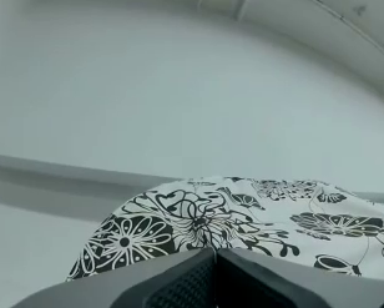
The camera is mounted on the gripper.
Looking through the camera, the spot at pixel column 165, row 268 is about 8.0cm away.
The camera sees the spot at pixel column 258, row 264 at a depth of 7.7cm.
The z-distance from the camera to the spot at pixel column 280, row 301 is 5.4cm.
